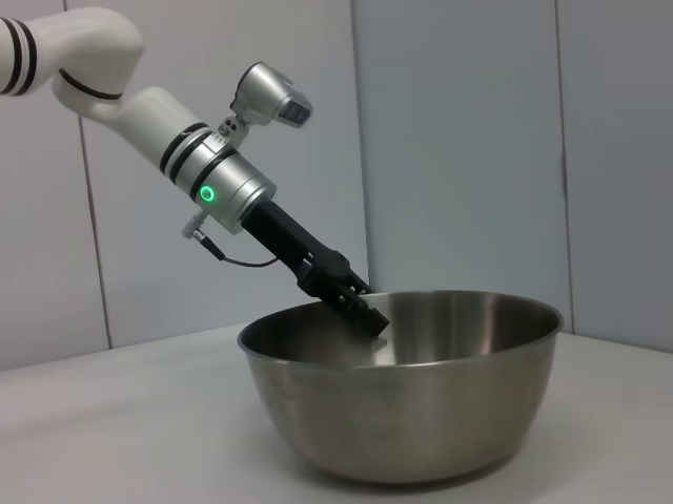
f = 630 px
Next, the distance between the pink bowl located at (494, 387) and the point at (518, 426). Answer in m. pink bowl not visible
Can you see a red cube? nope
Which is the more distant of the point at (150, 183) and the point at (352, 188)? the point at (352, 188)
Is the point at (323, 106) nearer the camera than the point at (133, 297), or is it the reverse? the point at (133, 297)
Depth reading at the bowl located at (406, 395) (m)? around 0.350 m
